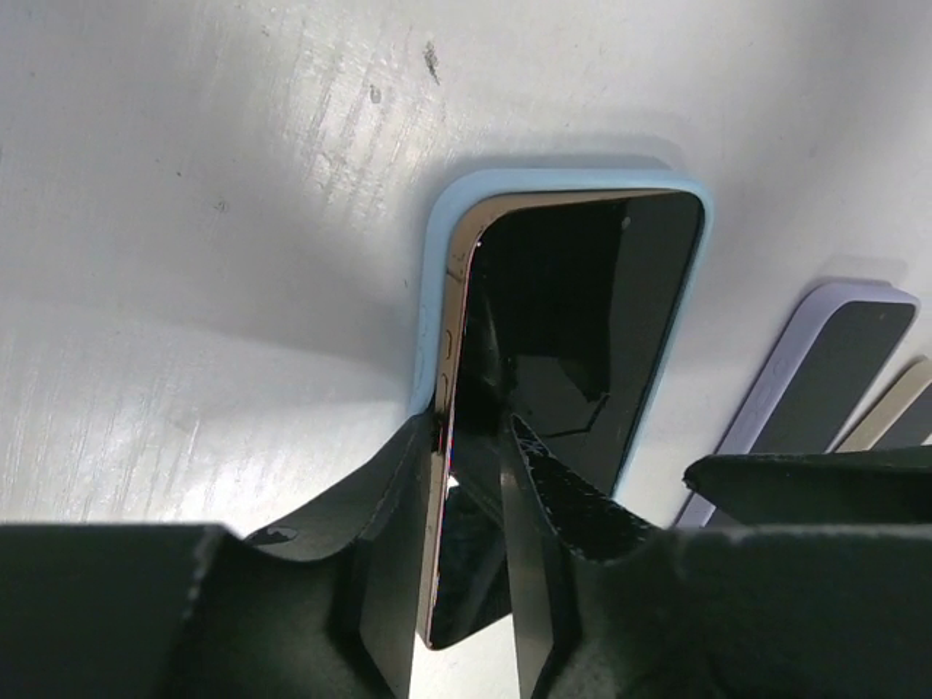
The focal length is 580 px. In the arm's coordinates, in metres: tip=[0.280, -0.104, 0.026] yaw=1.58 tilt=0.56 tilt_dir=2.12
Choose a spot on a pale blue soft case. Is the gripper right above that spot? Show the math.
Pale blue soft case: pixel (481, 185)
Spot straight below the gripper: (448, 422)
Error right in the image ≈ 0.016 m
Error up in the image ≈ 0.057 m
Image right, in the arm's axes = (cos(yaw), sin(yaw)) = (cos(1.58), sin(1.58)) = (-0.009, 1.000)
Image up, in the arm's axes = (-sin(yaw), cos(yaw)) = (-1.000, -0.009)
Move = error right × image right + error up × image up = 0.016 × (-0.009, 1.000) + 0.057 × (-1.000, -0.009) = (-0.057, 0.015) m
New position = tip + move = (0.280, -0.104) + (-0.057, 0.015) = (0.223, -0.089) m
Length of the move = √((-0.057)² + 0.015²) = 0.059 m
Lined up (within 0.02 m)? 0.059 ≥ 0.02, so no
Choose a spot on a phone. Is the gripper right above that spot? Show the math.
Phone: pixel (846, 328)
Spot straight below the gripper: (448, 422)
Error right in the image ≈ 0.178 m
Error up in the image ≈ -0.020 m (measured in the arm's xy plane; from this camera angle, the point appears above the landing spot)
Image right, in the arm's axes = (cos(yaw), sin(yaw)) = (cos(1.58), sin(1.58)) = (-0.009, 1.000)
Image up, in the arm's axes = (-sin(yaw), cos(yaw)) = (-1.000, -0.009)
Move = error right × image right + error up × image up = 0.178 × (-0.009, 1.000) + (-0.020) × (-1.000, -0.009) = (0.018, 0.178) m
New position = tip + move = (0.280, -0.104) + (0.018, 0.178) = (0.298, 0.074) m
Length of the move = √(0.018² + 0.178²) = 0.179 m
Lined up (within 0.02 m)? 0.179 ≥ 0.02, so no
